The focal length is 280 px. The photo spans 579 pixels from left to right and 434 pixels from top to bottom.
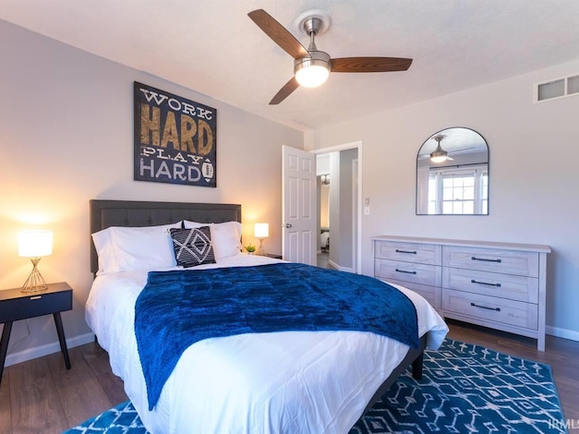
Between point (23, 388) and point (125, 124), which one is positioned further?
point (125, 124)

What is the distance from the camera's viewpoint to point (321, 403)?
3.12ft

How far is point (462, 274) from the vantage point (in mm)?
2755

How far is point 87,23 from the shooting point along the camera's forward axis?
2076 millimetres

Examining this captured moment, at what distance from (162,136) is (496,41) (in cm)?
315

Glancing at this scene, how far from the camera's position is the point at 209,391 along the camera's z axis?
0.93 metres

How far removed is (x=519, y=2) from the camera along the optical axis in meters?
1.82

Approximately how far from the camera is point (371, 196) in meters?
3.95

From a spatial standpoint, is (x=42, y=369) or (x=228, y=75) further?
(x=228, y=75)

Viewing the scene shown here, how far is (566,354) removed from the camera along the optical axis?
230 centimetres

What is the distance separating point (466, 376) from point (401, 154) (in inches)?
103

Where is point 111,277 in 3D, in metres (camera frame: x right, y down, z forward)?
(-1.38, 0.47, 2.14)

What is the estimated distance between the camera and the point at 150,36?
2205 millimetres

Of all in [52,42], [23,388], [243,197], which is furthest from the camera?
[243,197]

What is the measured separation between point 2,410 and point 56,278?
96cm

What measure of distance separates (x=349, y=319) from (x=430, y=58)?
2469mm

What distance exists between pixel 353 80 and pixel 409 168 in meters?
1.39

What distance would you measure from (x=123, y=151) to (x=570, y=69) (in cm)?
431

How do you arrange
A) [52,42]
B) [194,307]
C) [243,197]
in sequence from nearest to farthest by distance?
[194,307] → [52,42] → [243,197]

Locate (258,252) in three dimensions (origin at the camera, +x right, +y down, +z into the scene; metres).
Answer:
(-0.44, 0.50, 3.88)

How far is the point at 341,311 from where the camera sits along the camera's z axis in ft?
4.54

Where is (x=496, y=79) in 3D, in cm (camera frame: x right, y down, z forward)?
(218, -145, 289)

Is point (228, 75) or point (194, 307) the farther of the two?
point (228, 75)
